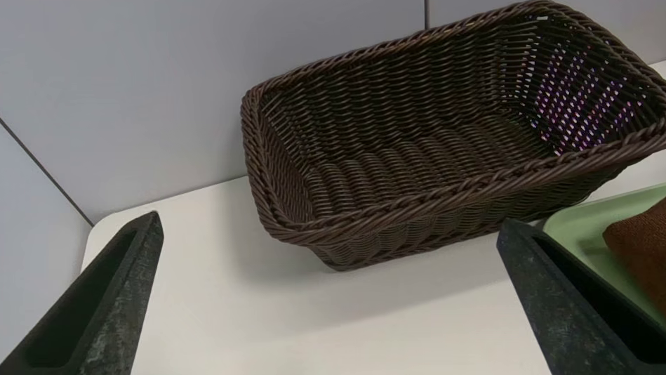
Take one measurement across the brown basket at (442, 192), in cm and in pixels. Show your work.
True size ≈ 29.6 cm
Edges: (251, 191), (657, 73)
Size in pixels = √((657 - 251)² + (191 - 73)²) = 423 px
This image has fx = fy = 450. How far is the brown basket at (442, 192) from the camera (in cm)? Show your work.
Depth = focal length · true size / size in pixels = 450 · 29.6 / 423 = 31.5 cm
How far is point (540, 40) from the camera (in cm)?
40.2
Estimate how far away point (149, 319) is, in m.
0.417
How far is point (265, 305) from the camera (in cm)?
39.4
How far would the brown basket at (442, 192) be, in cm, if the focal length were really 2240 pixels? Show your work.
Depth = focal length · true size / size in pixels = 2240 · 29.6 / 423 = 156.7 cm
